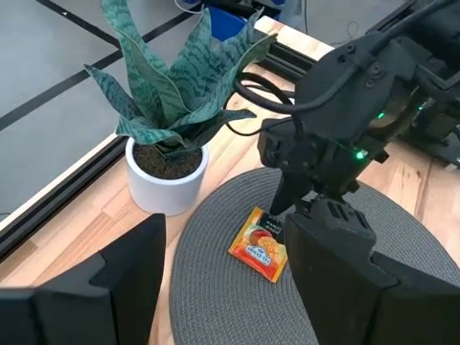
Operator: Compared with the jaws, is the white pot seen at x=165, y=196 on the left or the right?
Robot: From what I can see, left.
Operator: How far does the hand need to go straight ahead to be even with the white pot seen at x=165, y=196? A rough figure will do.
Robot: Roughly 9 in ahead of the tips.
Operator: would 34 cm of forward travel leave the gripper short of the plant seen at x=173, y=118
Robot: No.
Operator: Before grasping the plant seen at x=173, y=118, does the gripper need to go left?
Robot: Yes.
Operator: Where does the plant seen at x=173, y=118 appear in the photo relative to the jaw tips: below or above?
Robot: The plant seen at x=173, y=118 appears above the jaw tips in the photo.
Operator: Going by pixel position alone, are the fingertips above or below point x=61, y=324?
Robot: In the picture, the fingertips are above point x=61, y=324.
